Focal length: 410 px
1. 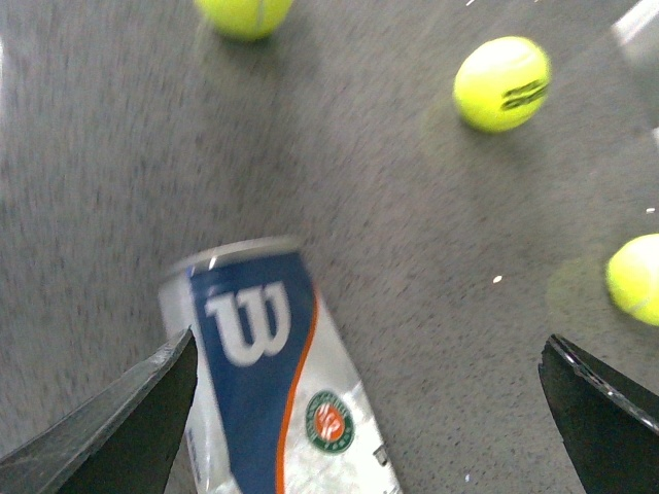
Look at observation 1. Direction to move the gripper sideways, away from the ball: left.
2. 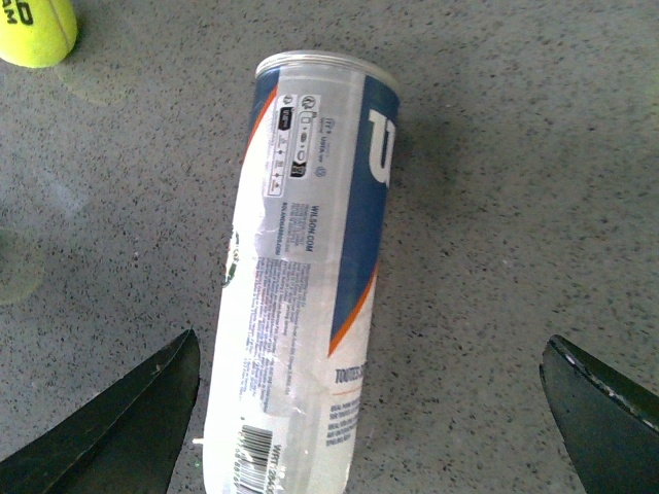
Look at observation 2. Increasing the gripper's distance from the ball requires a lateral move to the right.
